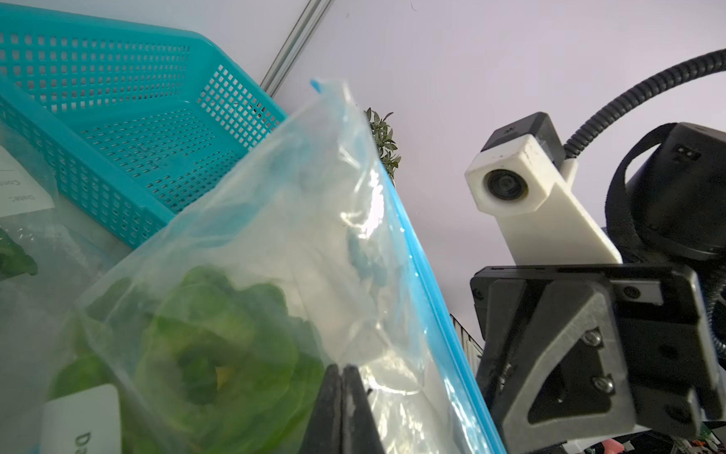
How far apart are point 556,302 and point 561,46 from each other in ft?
1.93

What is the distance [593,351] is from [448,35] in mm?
603

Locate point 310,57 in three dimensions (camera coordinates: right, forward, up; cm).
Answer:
(-12.5, 64.2, 37.2)

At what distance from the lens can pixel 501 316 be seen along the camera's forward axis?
0.16 meters

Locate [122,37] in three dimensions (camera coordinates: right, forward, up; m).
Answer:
(-0.293, 0.317, 0.216)

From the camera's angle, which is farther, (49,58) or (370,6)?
(370,6)

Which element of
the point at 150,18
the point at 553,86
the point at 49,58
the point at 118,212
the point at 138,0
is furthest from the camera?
the point at 553,86

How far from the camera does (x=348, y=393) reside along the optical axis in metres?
0.07

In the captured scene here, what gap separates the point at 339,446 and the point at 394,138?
64.9cm

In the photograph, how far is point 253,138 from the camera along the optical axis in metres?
0.51

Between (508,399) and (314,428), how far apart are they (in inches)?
3.86

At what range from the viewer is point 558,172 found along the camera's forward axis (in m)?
0.14

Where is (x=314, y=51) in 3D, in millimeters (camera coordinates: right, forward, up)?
(-115, 636, 381)

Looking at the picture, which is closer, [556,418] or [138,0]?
[556,418]

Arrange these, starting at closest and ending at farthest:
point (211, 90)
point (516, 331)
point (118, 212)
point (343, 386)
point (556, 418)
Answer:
point (343, 386) → point (556, 418) → point (516, 331) → point (118, 212) → point (211, 90)

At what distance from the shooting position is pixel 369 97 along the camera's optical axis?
2.110 feet

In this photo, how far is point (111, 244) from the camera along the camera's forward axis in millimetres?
256

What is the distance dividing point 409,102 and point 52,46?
562 millimetres

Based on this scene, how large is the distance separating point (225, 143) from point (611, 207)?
1.728 ft

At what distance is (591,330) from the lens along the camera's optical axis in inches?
5.32

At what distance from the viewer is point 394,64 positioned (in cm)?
60.7

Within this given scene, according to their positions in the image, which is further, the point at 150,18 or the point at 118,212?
the point at 150,18

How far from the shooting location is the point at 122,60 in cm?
33.3
